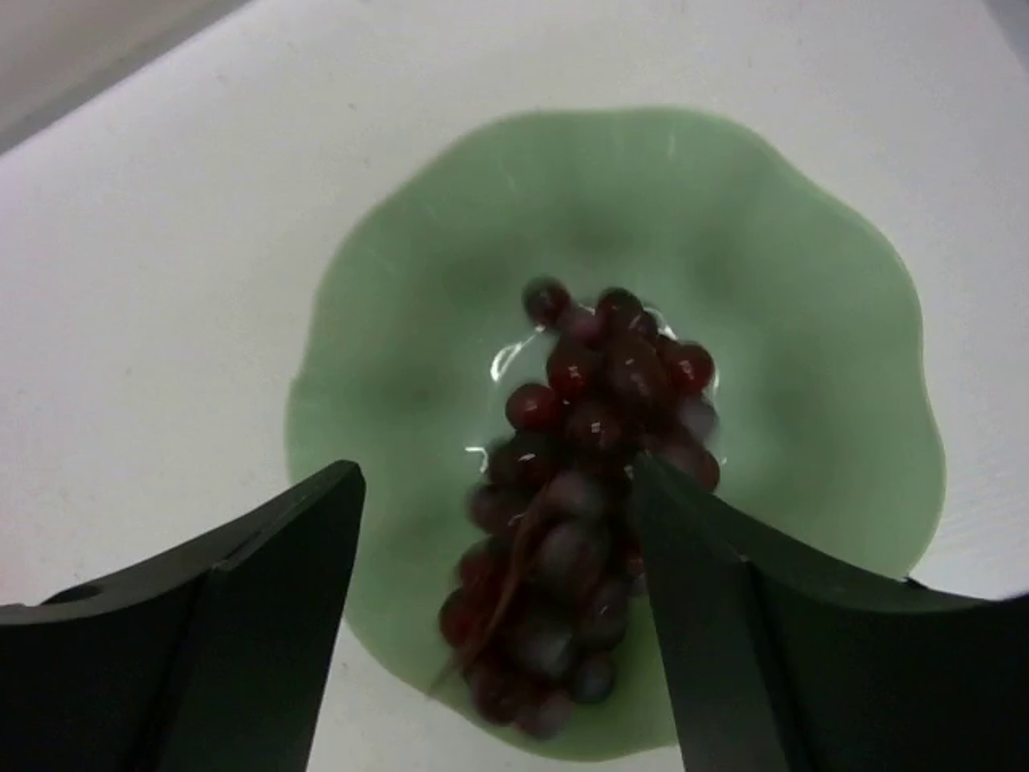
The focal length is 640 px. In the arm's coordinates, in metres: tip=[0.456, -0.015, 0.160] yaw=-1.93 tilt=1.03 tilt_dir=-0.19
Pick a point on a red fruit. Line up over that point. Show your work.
Red fruit: pixel (534, 409)
Where the gripper would land: (552, 474)
Offset right in the picture ≈ -0.008 m
Offset up in the picture ≈ 0.022 m
Picture right, in the arm's axes = (cos(yaw), sin(yaw)) = (cos(-1.93), sin(-1.93)) = (-0.352, -0.936)
Picture up, in the arm's axes = (-sin(yaw), cos(yaw)) = (0.936, -0.352)
Move = offset right · picture right + offset up · picture up = -0.008 · (-0.352, -0.936) + 0.022 · (0.936, -0.352) = (0.023, 0.000) m
New position = tip + move = (0.456, -0.015) + (0.023, 0.000) = (0.479, -0.015) m
Length of the move = √(0.023² + 0.000²) = 0.023 m
Already lined up (within 0.02 m)? 0.023 ≥ 0.02, so no
